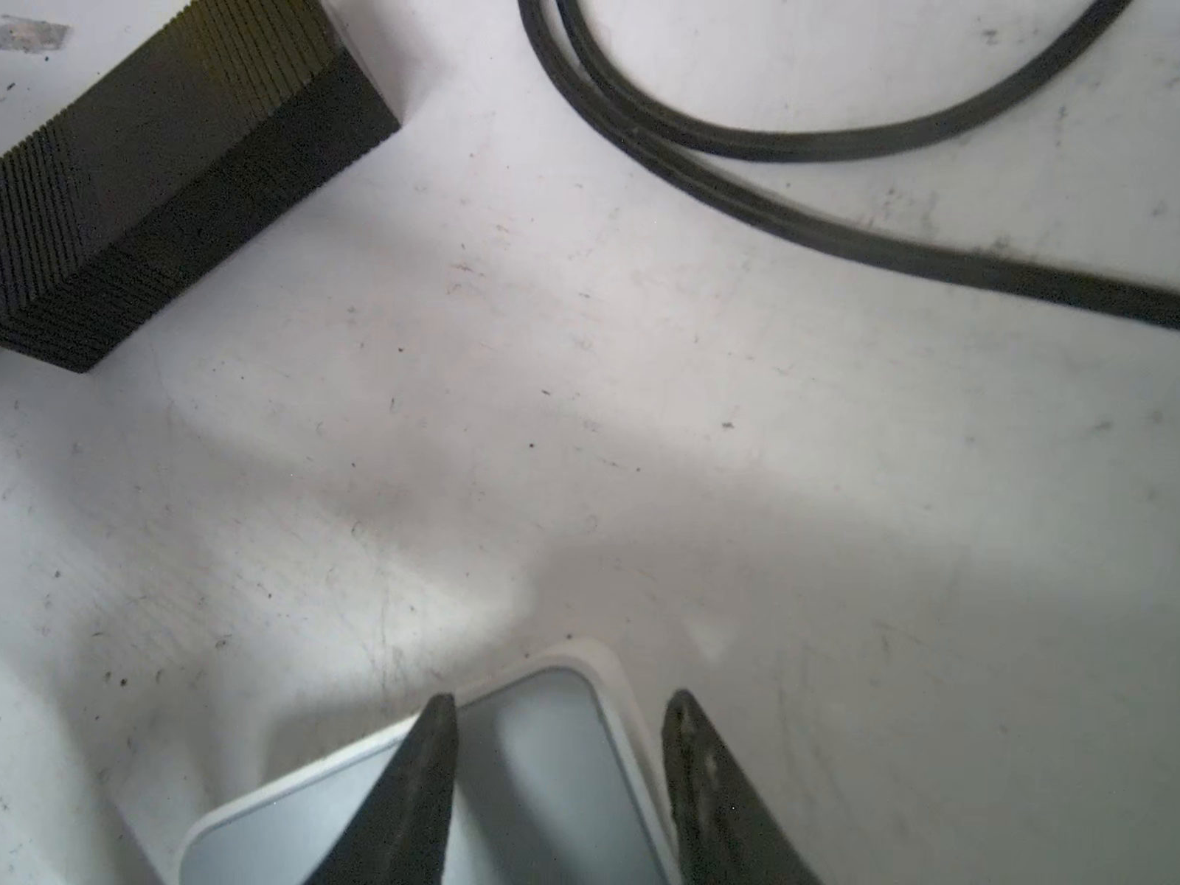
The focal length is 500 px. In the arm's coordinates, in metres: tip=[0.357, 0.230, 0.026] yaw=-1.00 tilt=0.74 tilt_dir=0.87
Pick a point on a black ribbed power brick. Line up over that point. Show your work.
Black ribbed power brick: at (240, 108)
Where the gripper would land: (578, 694)
Gap right in the picture ≈ -0.095 m
Gap up in the picture ≈ 0.149 m
Picture right, in the arm's axes = (cos(yaw), sin(yaw)) = (cos(-1.00), sin(-1.00)) = (0.540, -0.841)
Picture up, in the arm's axes = (-sin(yaw), cos(yaw)) = (0.841, 0.540)
Move = gap right × picture right + gap up × picture up = -0.095 × (0.540, -0.841) + 0.149 × (0.841, 0.540) = (0.074, 0.160) m
Target = tip + move = (0.357, 0.230) + (0.074, 0.160) = (0.431, 0.390) m
Distance to move = √(0.074² + 0.160²) = 0.176 m
Lined up already (within 0.02 m)? 0.176 ≥ 0.02, so no
